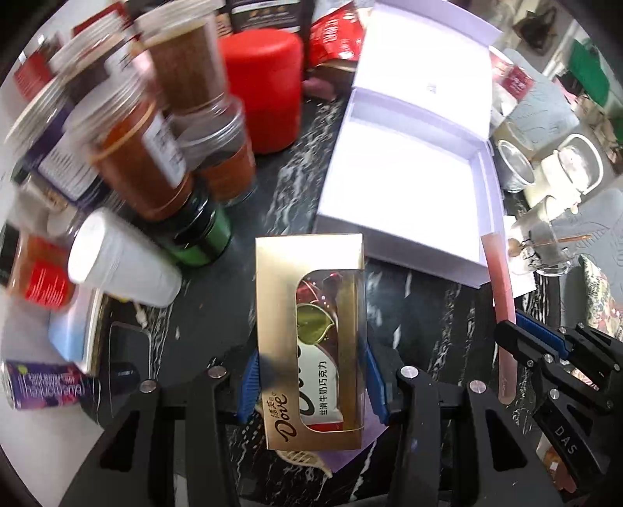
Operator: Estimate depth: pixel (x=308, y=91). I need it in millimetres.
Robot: 320
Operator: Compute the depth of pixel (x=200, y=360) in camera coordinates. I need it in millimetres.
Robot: 213
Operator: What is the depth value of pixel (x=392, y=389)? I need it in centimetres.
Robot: 7.0
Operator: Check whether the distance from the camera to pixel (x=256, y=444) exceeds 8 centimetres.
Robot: Yes.
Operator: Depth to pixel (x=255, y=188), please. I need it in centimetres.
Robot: 27.4
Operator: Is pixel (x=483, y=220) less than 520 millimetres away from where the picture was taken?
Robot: Yes.
